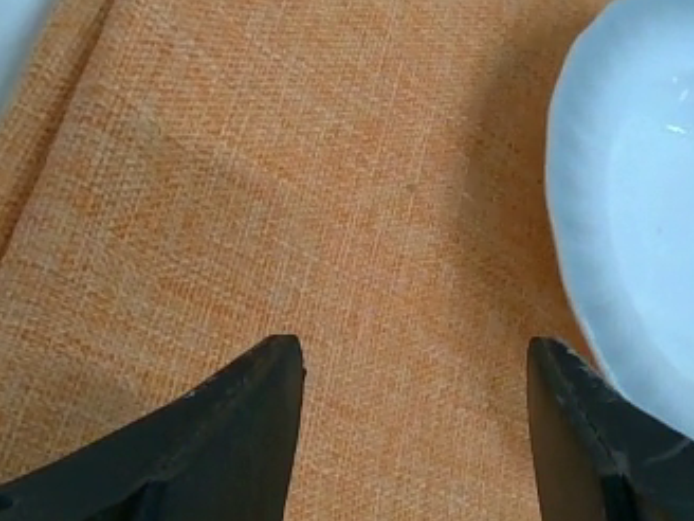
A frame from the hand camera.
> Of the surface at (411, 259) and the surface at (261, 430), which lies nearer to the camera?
surface at (261, 430)
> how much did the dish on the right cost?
Can't tell its price from a photo.
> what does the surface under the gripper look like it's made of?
It looks like a coarse woven fabric.
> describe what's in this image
A wrist camera view of two dark gripper fingers over an orange-tan woven cloth, with part of a round white dish with a slightly wavy rim at the right edge.
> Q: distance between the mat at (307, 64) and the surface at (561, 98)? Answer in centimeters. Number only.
7.0
